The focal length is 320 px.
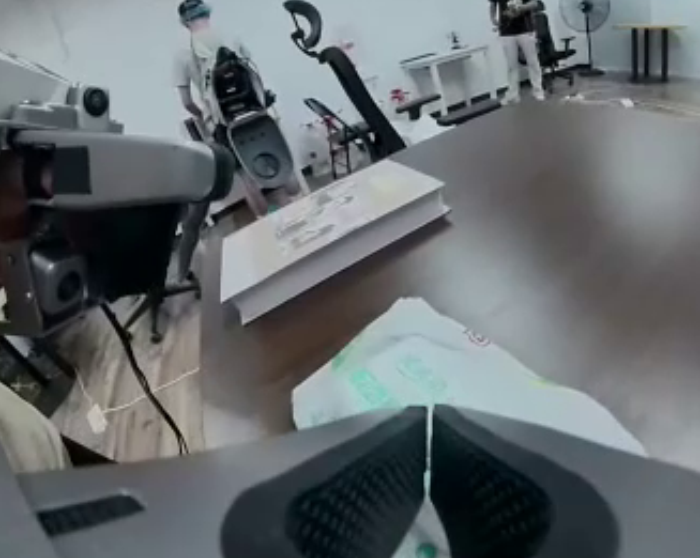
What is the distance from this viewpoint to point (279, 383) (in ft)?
0.89

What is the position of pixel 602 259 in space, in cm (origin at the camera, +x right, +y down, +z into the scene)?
(21.2, -1.3, 22.0)

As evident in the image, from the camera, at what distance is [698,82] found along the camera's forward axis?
1.99m

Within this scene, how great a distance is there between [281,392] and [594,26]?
549.2cm

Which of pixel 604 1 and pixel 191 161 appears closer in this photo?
pixel 191 161

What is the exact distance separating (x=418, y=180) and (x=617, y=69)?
5.20 m

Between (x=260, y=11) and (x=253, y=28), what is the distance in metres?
0.17

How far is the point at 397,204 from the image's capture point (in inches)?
13.89

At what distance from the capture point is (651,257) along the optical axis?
0.20 meters

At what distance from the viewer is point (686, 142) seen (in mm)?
279

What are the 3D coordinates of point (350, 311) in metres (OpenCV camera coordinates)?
(0.000, 0.030, 0.306)

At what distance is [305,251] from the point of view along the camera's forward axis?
0.35m

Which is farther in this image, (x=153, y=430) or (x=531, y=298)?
(x=153, y=430)

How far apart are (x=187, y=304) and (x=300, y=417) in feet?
7.54

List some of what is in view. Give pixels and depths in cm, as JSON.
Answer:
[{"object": "pack", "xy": [382, 370], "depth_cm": 18.1}]

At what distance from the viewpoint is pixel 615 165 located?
30.8cm

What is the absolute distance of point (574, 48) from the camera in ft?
10.46

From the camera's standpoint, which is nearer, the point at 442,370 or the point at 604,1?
the point at 442,370
